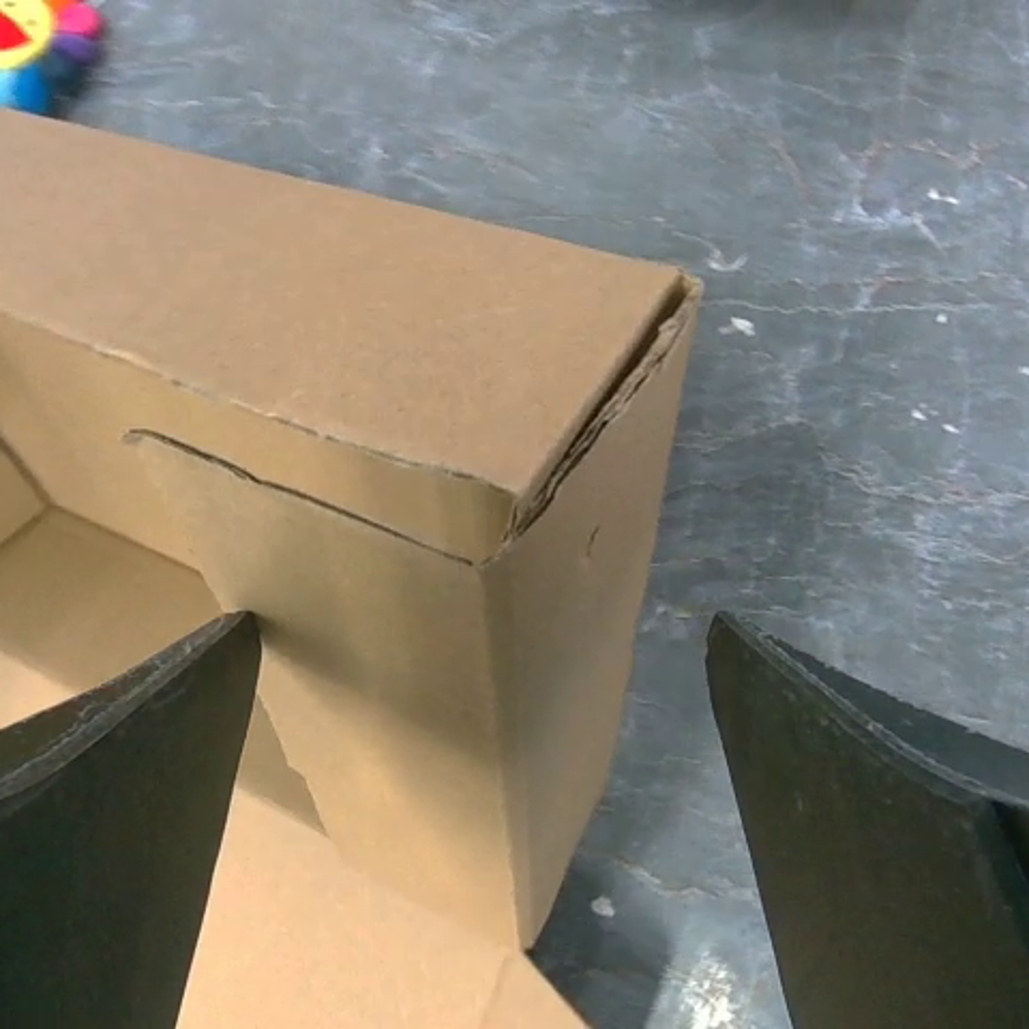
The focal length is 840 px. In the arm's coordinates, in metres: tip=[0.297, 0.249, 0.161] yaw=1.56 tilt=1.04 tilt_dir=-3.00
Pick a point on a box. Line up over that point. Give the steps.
Box: at (198, 386)
Spot straight below the gripper: (480, 633)
Error right in the picture ≈ -0.023 m
Error up in the picture ≈ 0.032 m
Picture right, in the arm's axes = (cos(yaw), sin(yaw)) = (cos(1.56), sin(1.56)) = (0.011, 1.000)
Picture up, in the arm's axes = (-sin(yaw), cos(yaw)) = (-1.000, 0.011)
Move = error right × picture right + error up × picture up = -0.023 × (0.011, 1.000) + 0.032 × (-1.000, 0.011) = (-0.032, -0.023) m
New position = tip + move = (0.297, 0.249) + (-0.032, -0.023) = (0.265, 0.226) m
Distance to move = √((-0.032)² + (-0.023)²) = 0.039 m
Already lined up (within 0.02 m)? 0.039 ≥ 0.02, so no
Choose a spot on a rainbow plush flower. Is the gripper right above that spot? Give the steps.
Rainbow plush flower: at (7, 52)
Spot straight below the gripper: (480, 633)
Error right in the picture ≈ -0.245 m
Error up in the picture ≈ 0.255 m
Picture right, in the arm's axes = (cos(yaw), sin(yaw)) = (cos(1.56), sin(1.56)) = (0.011, 1.000)
Picture up, in the arm's axes = (-sin(yaw), cos(yaw)) = (-1.000, 0.011)
Move = error right × picture right + error up × picture up = -0.245 × (0.011, 1.000) + 0.255 × (-1.000, 0.011) = (-0.258, -0.242) m
New position = tip + move = (0.297, 0.249) + (-0.258, -0.242) = (0.039, 0.007) m
Distance to move = √((-0.258)² + (-0.242)²) = 0.354 m
Lined up (within 0.02 m)? 0.354 ≥ 0.02, so no
